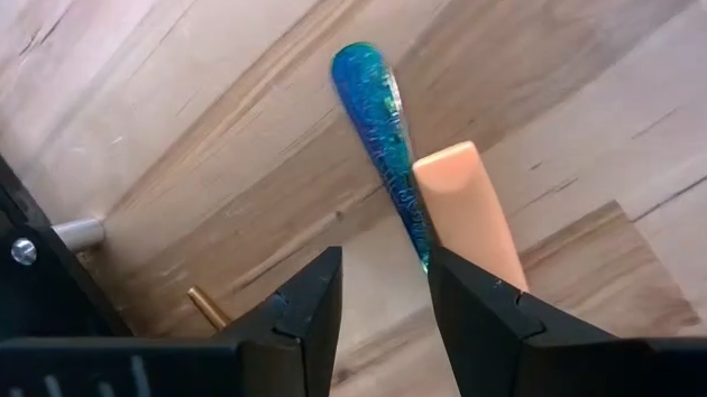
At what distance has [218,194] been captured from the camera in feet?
0.45

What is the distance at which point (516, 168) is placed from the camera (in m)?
0.11

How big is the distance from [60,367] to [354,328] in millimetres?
108

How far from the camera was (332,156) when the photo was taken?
0.408ft

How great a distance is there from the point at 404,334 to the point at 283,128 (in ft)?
0.28

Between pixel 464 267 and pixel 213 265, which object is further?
pixel 213 265

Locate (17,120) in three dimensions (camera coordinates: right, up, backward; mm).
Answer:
(-139, 32, -150)

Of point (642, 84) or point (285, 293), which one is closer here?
point (285, 293)

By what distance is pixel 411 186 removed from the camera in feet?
0.37

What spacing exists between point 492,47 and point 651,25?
4.2 centimetres

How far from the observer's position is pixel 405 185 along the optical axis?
0.12 meters

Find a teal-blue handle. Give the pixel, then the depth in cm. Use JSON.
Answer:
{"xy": [377, 119], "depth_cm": 11.4}

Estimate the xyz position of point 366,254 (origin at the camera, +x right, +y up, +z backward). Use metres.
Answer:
(0.005, -0.020, -0.128)

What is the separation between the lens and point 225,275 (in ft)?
0.47

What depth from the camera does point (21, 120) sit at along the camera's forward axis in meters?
0.15

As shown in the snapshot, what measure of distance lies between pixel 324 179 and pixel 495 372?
3.14 inches

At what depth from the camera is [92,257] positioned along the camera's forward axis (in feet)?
0.51

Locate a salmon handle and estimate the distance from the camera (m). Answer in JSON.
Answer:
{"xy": [467, 209], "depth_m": 0.105}

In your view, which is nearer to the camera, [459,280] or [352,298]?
[459,280]
